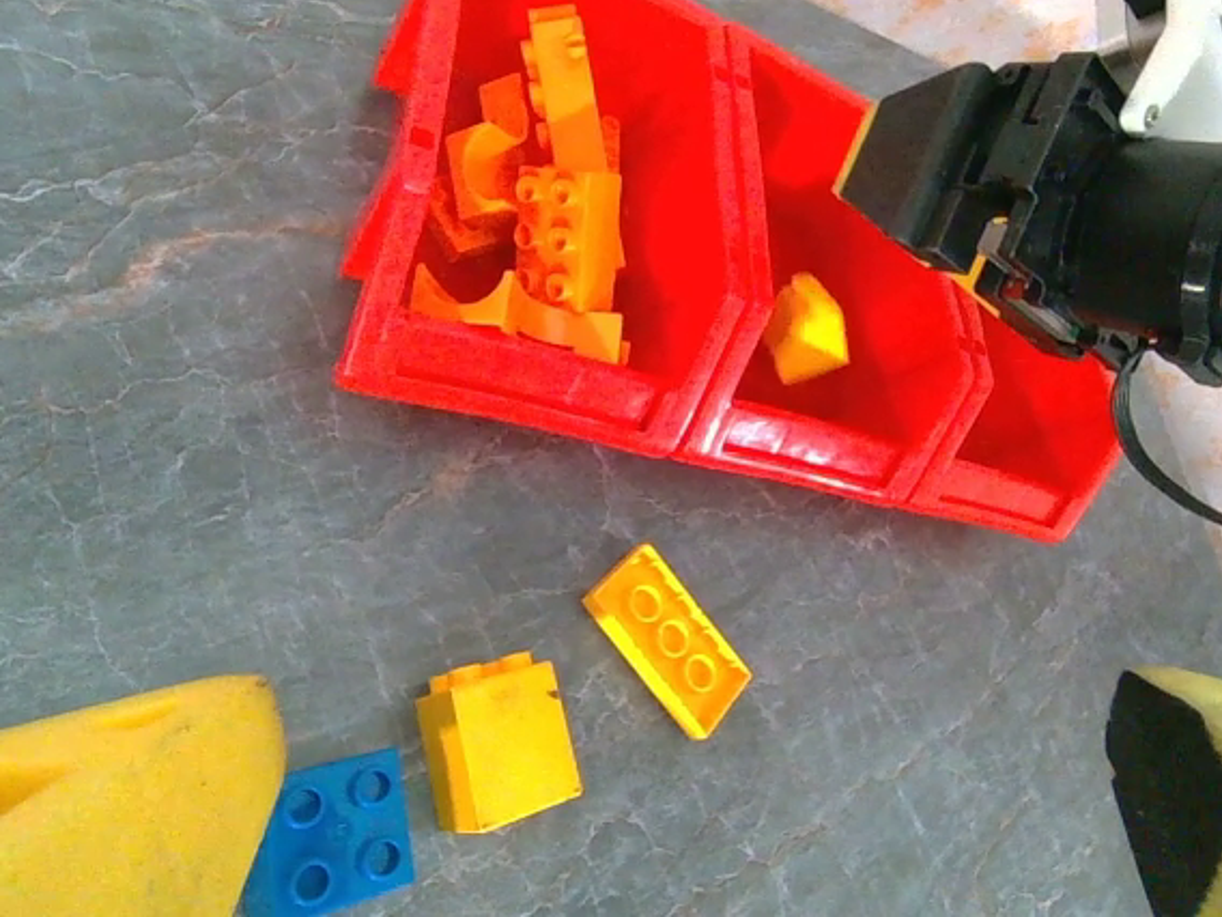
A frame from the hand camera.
more distant: the blue lego @ 334,857 or the yellow block = yellow block
the flat yellow lego @ 668,642 longest visible dimension (centimetres) = 6.5
